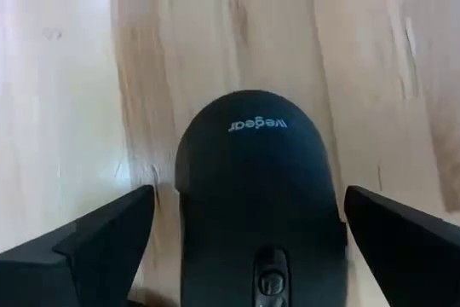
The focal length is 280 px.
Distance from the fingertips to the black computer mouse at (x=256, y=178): 2.2 cm.
